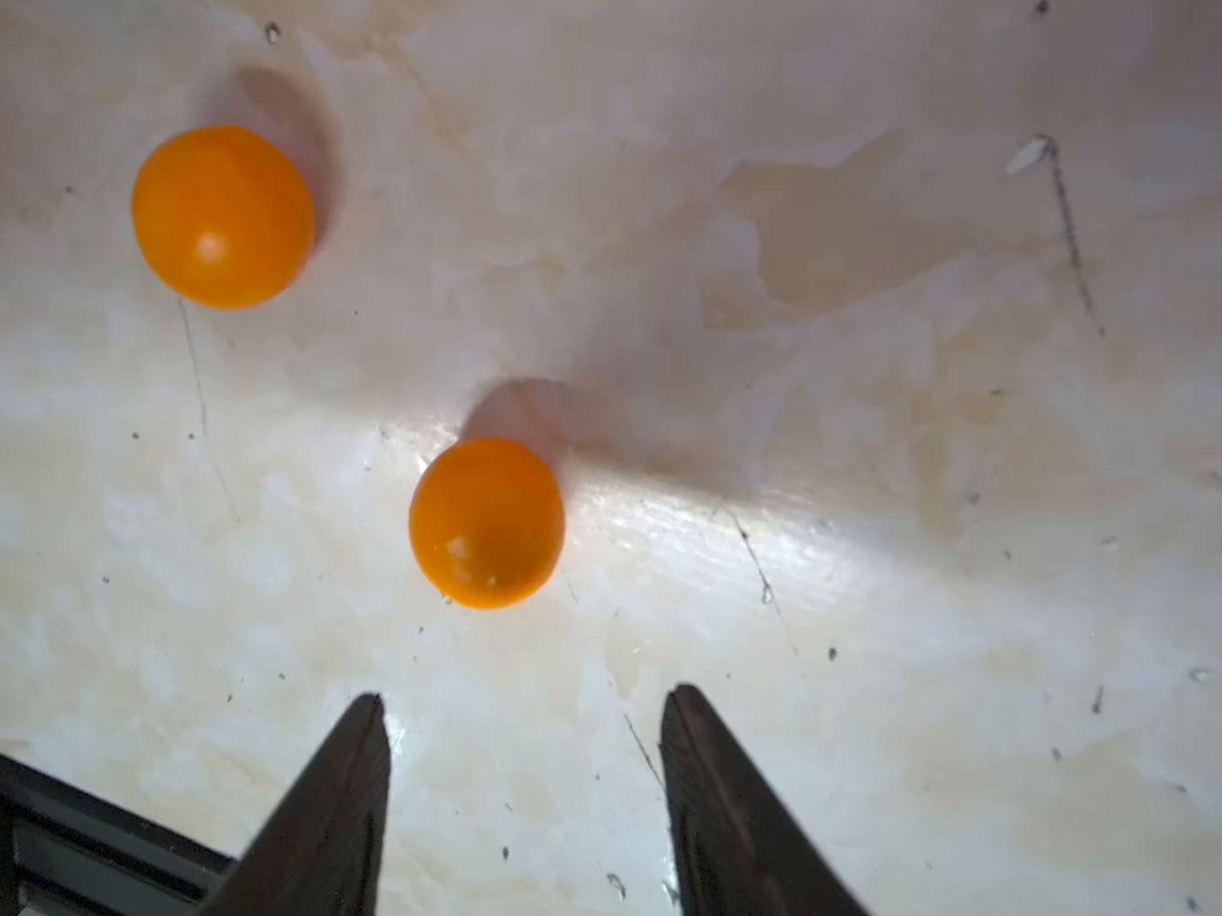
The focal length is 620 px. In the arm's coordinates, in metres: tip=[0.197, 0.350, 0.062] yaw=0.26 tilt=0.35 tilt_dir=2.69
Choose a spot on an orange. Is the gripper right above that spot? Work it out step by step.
Orange: pixel (486, 524)
Going straight down, the gripper lands at: (582, 550)
Offset right in the image ≈ -0.014 m
Offset up in the image ≈ 0.017 m
Image right, in the arm's axes = (cos(yaw), sin(yaw)) = (cos(0.26), sin(0.26)) = (0.966, 0.257)
Image up, in the arm's axes = (-sin(yaw), cos(yaw)) = (-0.257, 0.966)
Move = offset right · image right + offset up · image up = -0.014 · (0.966, 0.257) + 0.017 · (-0.257, 0.966) = (-0.018, 0.013) m
Target = tip + move = (0.197, 0.350) + (-0.018, 0.013) = (0.179, 0.363) m
Distance to move = √((-0.018)² + 0.013²) = 0.022 m
Lined up (within 0.02 m)? 0.022 ≥ 0.02, so no
